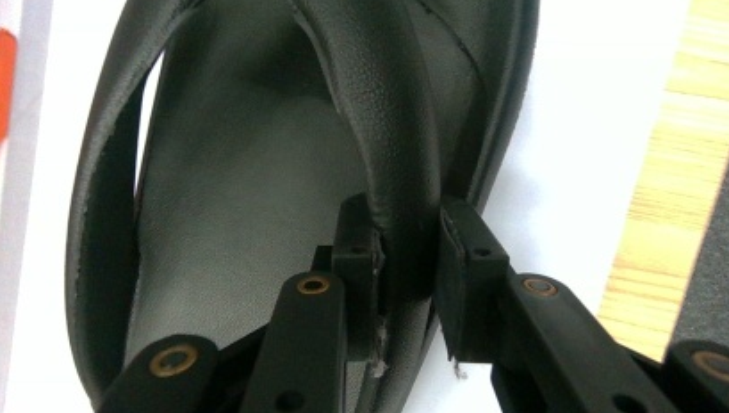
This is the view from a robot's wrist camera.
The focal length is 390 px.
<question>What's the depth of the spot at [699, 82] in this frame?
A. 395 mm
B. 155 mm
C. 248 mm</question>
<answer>B. 155 mm</answer>
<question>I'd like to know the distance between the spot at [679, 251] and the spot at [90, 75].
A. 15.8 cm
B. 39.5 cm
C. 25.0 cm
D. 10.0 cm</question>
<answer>C. 25.0 cm</answer>
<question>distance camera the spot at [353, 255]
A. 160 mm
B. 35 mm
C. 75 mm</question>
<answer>C. 75 mm</answer>
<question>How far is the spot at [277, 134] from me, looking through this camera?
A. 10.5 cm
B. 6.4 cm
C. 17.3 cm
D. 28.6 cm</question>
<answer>A. 10.5 cm</answer>
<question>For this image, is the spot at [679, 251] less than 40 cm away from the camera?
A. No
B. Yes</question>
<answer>B. Yes</answer>
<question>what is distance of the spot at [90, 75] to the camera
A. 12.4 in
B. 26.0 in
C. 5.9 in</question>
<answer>C. 5.9 in</answer>
